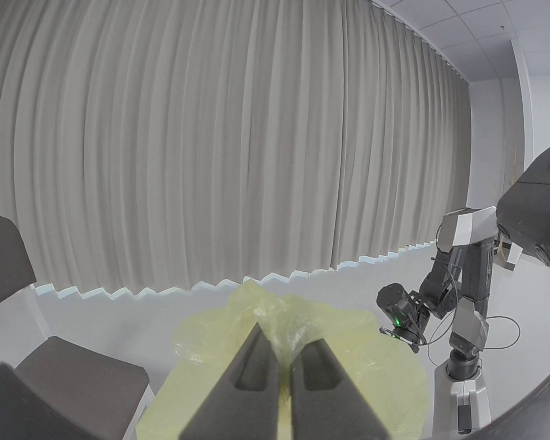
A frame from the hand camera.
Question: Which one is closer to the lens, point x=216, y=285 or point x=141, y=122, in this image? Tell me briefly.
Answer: Point x=141, y=122.

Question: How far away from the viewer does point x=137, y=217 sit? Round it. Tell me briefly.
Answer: Maybe 4 feet.

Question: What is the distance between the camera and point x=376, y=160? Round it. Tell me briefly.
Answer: 6 feet from the camera.

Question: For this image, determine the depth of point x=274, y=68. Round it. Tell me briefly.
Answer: 4 feet.

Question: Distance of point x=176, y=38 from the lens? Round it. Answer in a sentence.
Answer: That's 3 feet.

